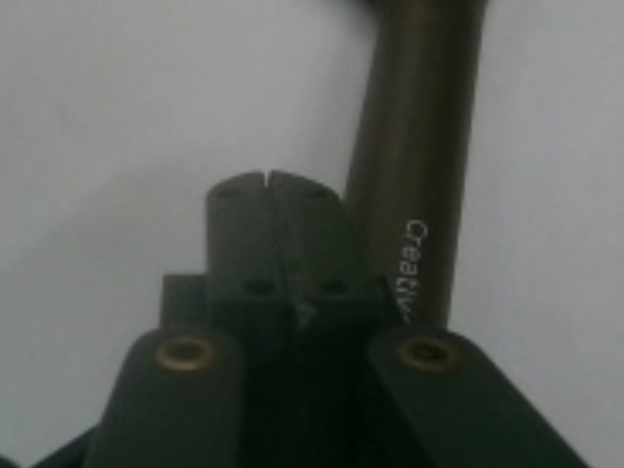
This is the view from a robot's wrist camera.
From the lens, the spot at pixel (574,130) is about 15 centimetres away.
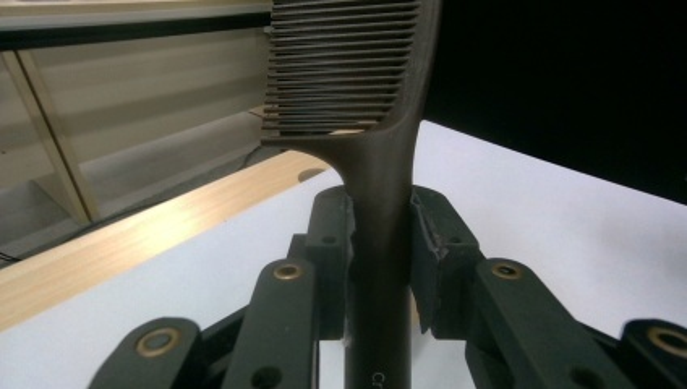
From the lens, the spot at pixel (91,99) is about 117 centimetres away.
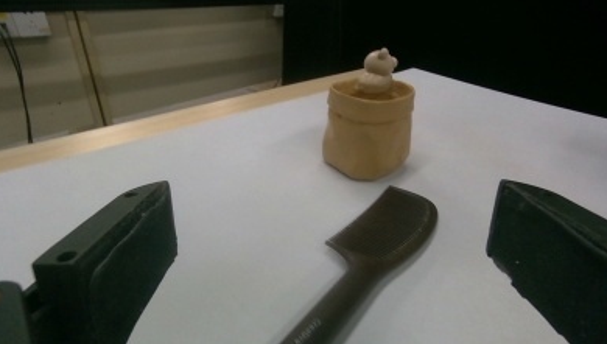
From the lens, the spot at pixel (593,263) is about 6 centimetres away.
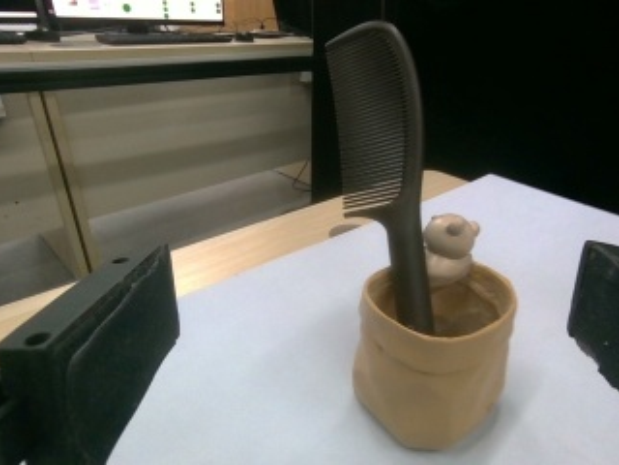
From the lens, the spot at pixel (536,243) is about 40 centimetres away.
